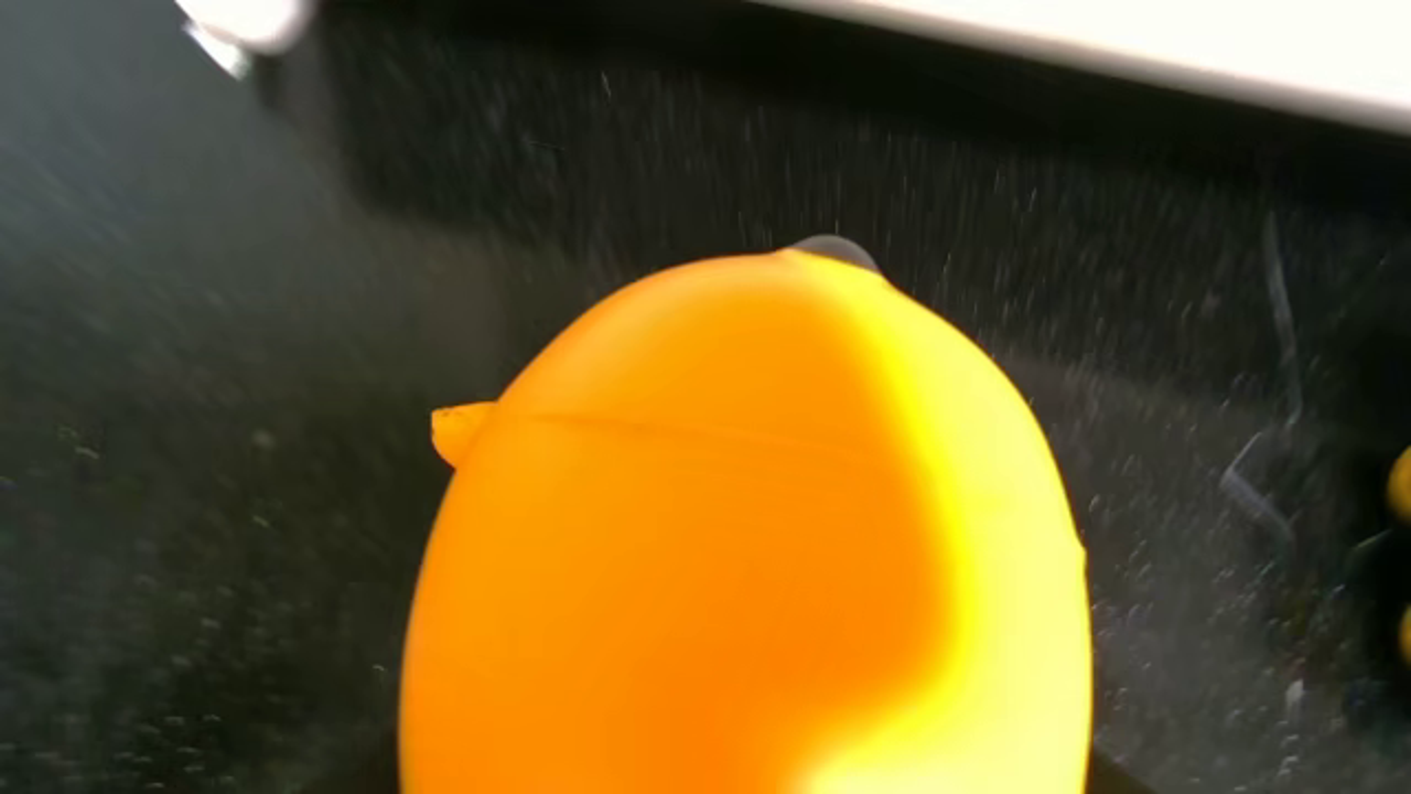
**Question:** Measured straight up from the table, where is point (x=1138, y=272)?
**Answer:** 0.00 m

